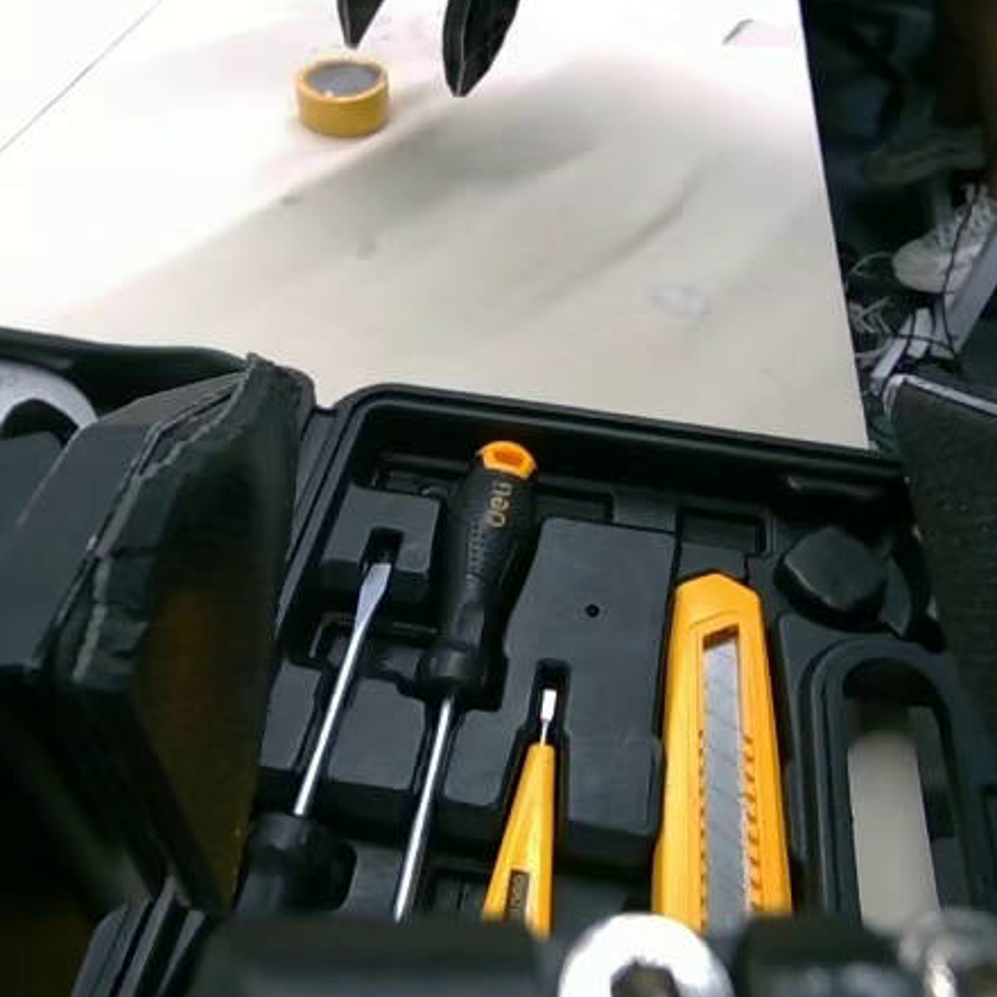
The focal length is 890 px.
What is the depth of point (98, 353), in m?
0.281
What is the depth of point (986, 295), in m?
1.350
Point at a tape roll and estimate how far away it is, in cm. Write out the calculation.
Pixel: (344, 102)
Endpoints: (297, 97), (387, 97)
Size in the image = 387 - 297 = 90 px
True size ~ 4.2 cm
Distance from the camera = focal length * true size / size in the image = 890 * 4.2 / 90 = 41.5 cm
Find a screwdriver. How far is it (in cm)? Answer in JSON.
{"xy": [489, 512], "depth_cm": 24.7}
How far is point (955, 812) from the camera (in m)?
0.200
